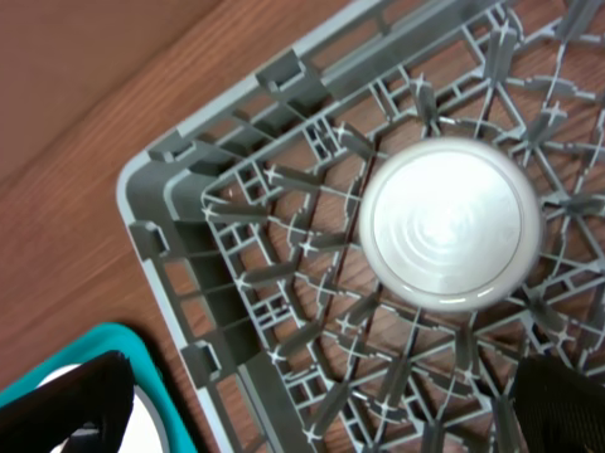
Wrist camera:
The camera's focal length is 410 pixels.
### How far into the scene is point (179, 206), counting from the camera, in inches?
13.4 in.

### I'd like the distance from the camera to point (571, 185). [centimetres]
27.4 cm.

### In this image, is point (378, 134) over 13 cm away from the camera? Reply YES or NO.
YES.

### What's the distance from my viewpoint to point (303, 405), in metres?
0.336 m.

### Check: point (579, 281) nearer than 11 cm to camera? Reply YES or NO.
NO.

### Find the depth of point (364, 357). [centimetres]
32.2 cm.

